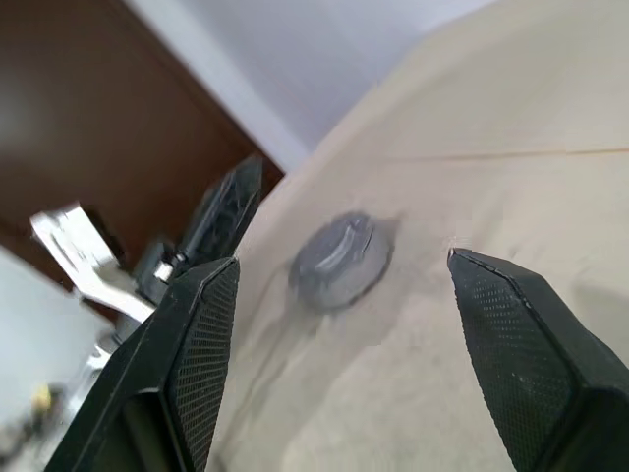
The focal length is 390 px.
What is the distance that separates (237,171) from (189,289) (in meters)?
0.17

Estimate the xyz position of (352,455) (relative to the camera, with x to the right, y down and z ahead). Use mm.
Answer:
(24, 125, 222)

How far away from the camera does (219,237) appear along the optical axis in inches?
8.95

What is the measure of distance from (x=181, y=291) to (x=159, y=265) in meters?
0.16

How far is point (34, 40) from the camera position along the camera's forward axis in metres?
0.91

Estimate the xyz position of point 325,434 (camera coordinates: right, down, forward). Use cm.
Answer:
(1.0, 12.4, 24.5)

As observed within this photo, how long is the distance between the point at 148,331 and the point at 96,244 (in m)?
0.19

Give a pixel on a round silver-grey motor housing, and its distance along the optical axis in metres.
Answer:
(341, 259), 0.320 metres

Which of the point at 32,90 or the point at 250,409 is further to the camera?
the point at 32,90

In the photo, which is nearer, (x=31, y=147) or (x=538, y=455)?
(x=538, y=455)

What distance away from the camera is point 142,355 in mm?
64

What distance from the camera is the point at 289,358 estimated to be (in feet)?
1.07

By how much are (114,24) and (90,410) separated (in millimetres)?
1122

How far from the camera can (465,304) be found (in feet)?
0.31

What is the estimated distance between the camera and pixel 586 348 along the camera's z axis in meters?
0.06

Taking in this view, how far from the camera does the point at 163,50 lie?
3.141 feet

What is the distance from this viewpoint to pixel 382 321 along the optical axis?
0.917ft

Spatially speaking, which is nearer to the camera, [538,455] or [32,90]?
[538,455]
